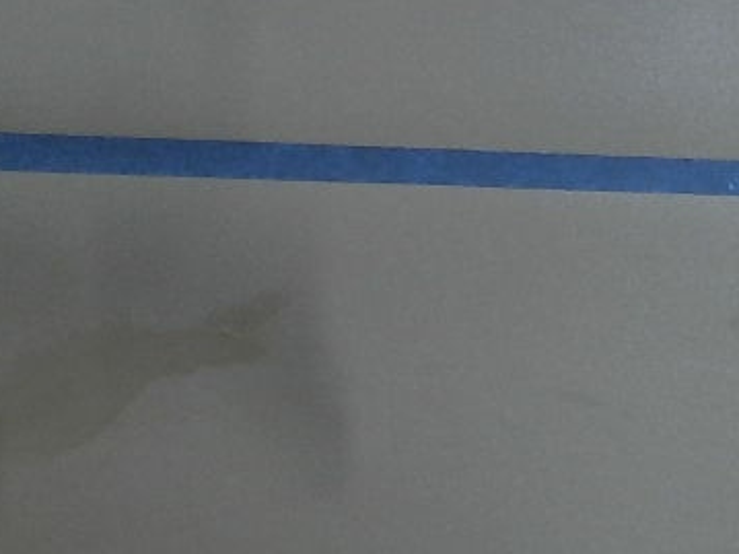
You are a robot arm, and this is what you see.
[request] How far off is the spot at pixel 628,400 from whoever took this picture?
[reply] 0.259 m
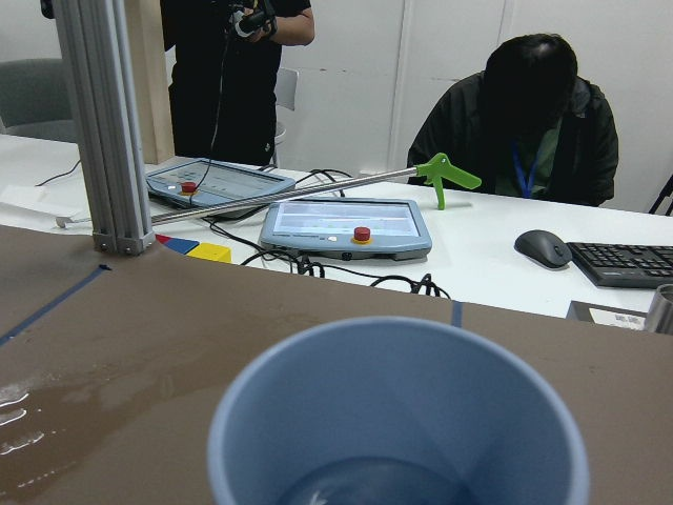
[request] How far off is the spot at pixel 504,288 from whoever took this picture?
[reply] 0.775 m
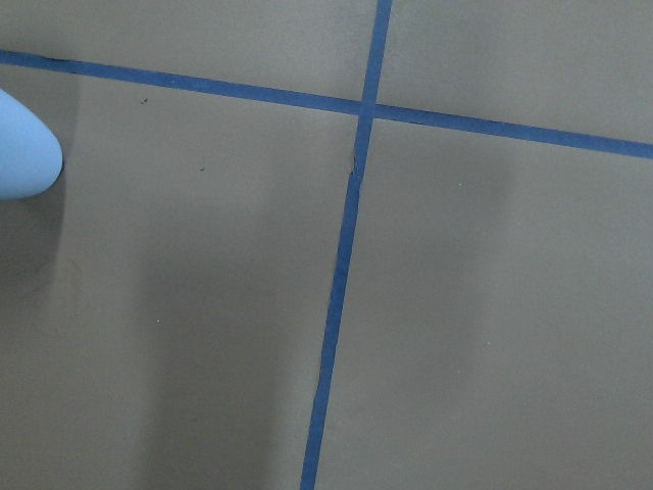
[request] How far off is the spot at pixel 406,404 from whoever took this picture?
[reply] 0.335 m
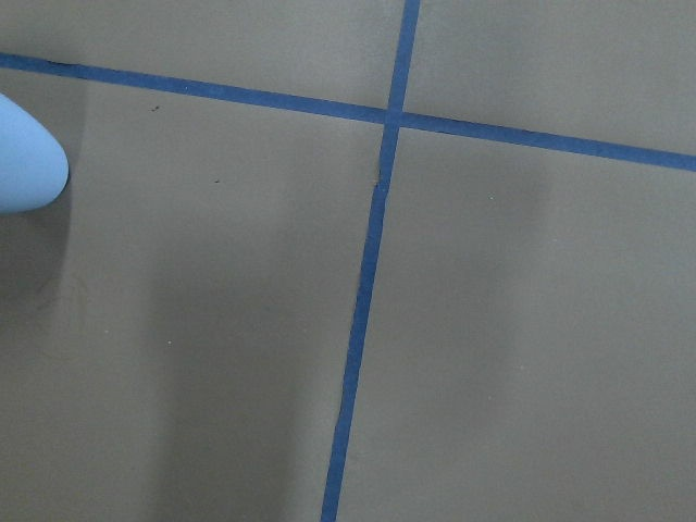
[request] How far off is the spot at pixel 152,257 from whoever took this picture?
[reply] 0.339 m
